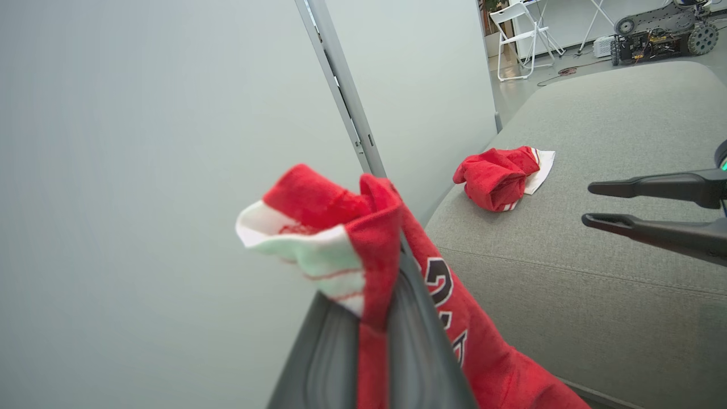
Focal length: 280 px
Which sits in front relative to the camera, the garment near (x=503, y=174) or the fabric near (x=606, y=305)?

fabric

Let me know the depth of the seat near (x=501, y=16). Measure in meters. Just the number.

2.700

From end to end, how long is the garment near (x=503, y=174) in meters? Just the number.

0.169

